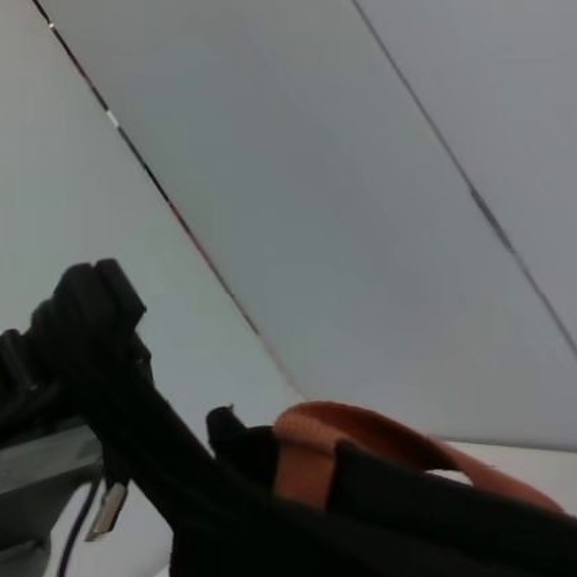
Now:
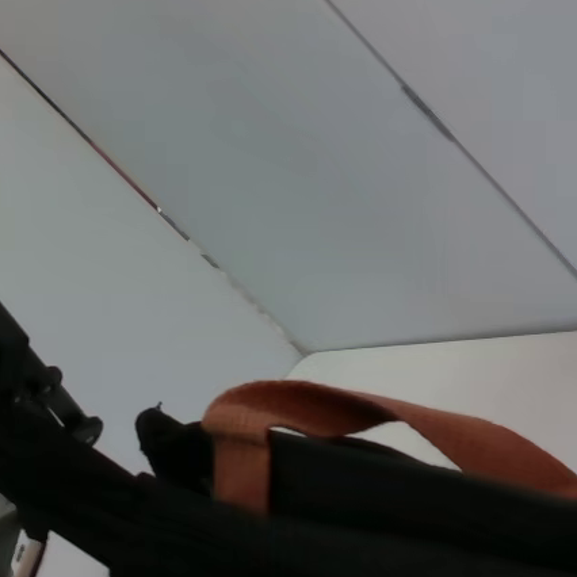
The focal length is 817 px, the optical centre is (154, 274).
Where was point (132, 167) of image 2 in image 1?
[192, 215]
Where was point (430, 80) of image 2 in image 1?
[499, 190]
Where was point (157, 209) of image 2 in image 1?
[207, 260]
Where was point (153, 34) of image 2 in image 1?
[245, 96]
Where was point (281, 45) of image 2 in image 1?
[364, 130]
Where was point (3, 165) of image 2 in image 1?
[73, 188]
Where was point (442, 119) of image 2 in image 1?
[503, 229]
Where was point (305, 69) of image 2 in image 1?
[382, 157]
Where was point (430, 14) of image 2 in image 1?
[512, 129]
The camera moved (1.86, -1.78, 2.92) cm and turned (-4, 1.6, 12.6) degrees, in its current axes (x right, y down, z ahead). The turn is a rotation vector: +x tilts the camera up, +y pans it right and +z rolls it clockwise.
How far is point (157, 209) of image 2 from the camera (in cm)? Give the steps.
In image 1: (207, 260)
Lens distortion: small
Without the rotation = (207, 260) rotated by (4, -1.6, -12.6) degrees = (174, 195)
Shift in x = 174 − 157 = 17 px
Pixels from centre = 174 − 154 = 20 px
Depth = (focal length × move right − pixels from centre × move ahead) / shift = (817 × 1.86 − 20 × 2.92) / 17 = (1519.62 − 58.4) / 17 = 1461.22 / 17 = 86.0 cm
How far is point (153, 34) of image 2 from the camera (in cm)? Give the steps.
In image 1: (245, 96)
Lens distortion: small
Without the rotation = (245, 96) rotated by (4, -1.6, -12.6) degrees = (176, 23)
Shift in x = 176 − 153 = 23 px
Pixels from centre = 176 − 154 = 22 px
Depth = (focal length × move right − pixels from centre × move ahead) / shift = (817 × 1.86 − 22 × 2.92) / 23 = (1519.62 − 64.24) / 23 = 1455.38 / 23 = 63.3 cm
